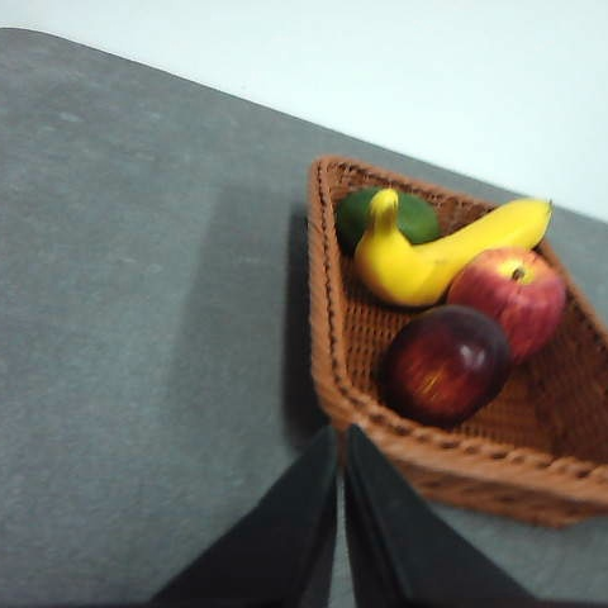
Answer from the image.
Input: which way in the cam pic up or down so the jaws face the wicker basket near (559, 474)
Output: down
Input: Distance from the jaw tips to the red apple near (513, 298) along the approach axis in millimetres?
Output: 216 mm
Input: In a straight line, how far is the yellow banana near (432, 260) from the fingertips in millimetres?
Output: 267 mm
Input: What distance lies between the plum near (442, 362) and the tips of the gripper in millimetres?
Output: 172 mm
Input: Am I to the right of the red apple near (513, 298), meaning I should slide left? Return a boolean.
Output: false
Input: Must the end effector translate rightward to align with the wicker basket near (559, 474)? Return a boolean.
Output: true
Input: Quick check: fingertips to the wicker basket near (559, 474), along the approach axis, how far in millimetres?
Output: 106 mm
